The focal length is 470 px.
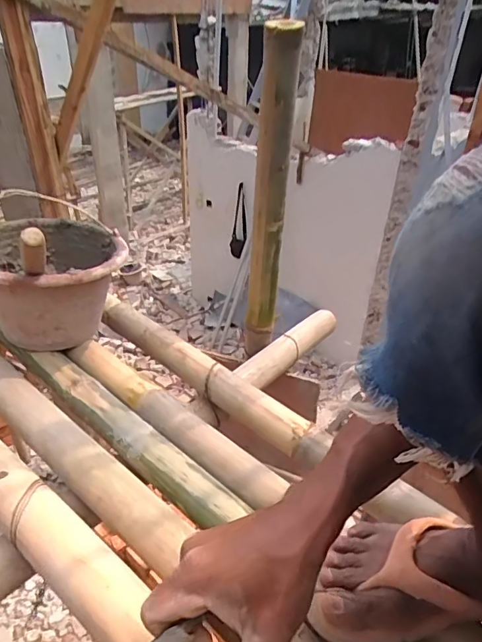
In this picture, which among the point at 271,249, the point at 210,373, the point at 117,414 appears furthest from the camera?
the point at 271,249

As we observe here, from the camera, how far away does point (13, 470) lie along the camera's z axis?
55.9 centimetres

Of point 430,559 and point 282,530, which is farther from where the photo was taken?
point 430,559

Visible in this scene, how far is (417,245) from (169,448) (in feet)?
1.563

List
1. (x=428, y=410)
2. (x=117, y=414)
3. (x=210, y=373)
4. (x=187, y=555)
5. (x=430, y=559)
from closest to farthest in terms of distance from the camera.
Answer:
(x=428, y=410) < (x=187, y=555) < (x=430, y=559) < (x=117, y=414) < (x=210, y=373)

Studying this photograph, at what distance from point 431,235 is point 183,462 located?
468 mm

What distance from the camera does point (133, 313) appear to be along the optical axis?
0.891m

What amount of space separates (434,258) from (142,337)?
2.266 feet

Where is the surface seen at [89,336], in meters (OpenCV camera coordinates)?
(-0.251, 0.026, 0.783)

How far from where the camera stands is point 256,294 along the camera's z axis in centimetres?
88.9

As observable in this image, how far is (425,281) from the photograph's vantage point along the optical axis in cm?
22.0

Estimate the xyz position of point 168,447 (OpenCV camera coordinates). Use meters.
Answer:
(-0.095, 0.167, 0.621)

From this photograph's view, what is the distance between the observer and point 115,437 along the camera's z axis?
64.5 cm

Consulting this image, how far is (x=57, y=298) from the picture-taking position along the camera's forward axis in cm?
67.0

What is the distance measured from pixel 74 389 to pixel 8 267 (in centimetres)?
26.6

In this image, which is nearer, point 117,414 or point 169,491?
point 169,491

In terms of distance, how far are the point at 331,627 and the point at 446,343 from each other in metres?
0.331

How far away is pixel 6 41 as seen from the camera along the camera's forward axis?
1.291m

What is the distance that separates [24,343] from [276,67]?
578 mm

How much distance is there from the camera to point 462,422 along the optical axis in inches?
9.75

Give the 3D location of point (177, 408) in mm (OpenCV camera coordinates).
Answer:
(-92, 127, 681)

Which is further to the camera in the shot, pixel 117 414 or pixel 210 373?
pixel 210 373

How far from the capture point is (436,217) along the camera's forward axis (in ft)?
0.733
